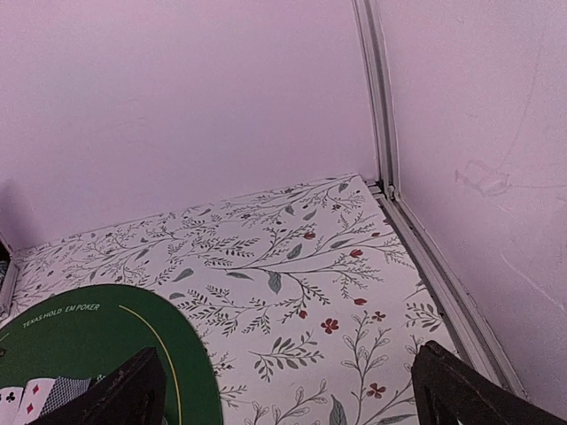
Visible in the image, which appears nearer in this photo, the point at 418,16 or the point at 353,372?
the point at 353,372

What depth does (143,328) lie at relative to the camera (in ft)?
0.97

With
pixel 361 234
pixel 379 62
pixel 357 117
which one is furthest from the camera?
pixel 357 117

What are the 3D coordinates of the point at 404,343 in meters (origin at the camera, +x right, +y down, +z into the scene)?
(0.100, 0.111, 0.222)

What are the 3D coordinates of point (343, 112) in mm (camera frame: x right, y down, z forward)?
(96, -163, 475)

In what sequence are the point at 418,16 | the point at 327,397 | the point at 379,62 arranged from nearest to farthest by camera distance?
1. the point at 327,397
2. the point at 418,16
3. the point at 379,62

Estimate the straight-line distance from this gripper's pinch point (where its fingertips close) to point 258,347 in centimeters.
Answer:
17.8

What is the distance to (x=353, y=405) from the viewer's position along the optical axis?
18.7 cm

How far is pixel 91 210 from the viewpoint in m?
0.55

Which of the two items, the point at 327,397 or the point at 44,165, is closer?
the point at 327,397

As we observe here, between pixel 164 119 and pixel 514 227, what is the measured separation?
1.658 ft

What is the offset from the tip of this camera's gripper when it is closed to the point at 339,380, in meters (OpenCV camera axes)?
(0.041, 0.080, 0.115)

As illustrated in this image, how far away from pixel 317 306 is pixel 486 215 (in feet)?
0.61

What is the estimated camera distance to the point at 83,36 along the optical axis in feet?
1.25

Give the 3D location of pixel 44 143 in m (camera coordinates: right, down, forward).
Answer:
(-0.487, -0.136, 0.468)

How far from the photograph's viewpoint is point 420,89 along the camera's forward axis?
32.8cm

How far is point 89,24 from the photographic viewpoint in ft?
1.22

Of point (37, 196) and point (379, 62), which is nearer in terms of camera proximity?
point (379, 62)

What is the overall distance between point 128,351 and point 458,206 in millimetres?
394

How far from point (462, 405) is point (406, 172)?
0.44 metres

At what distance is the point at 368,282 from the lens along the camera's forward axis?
11.61 inches

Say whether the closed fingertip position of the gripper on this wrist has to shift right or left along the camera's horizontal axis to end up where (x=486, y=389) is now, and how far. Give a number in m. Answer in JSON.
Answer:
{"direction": "right", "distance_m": 0.051}

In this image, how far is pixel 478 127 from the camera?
22.4 cm

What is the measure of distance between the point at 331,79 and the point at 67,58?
0.47 metres

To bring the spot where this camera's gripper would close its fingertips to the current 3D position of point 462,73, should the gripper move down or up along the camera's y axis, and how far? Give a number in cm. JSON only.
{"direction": "up", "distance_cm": 17.8}

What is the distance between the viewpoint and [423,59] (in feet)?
0.95

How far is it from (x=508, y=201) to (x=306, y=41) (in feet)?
1.20
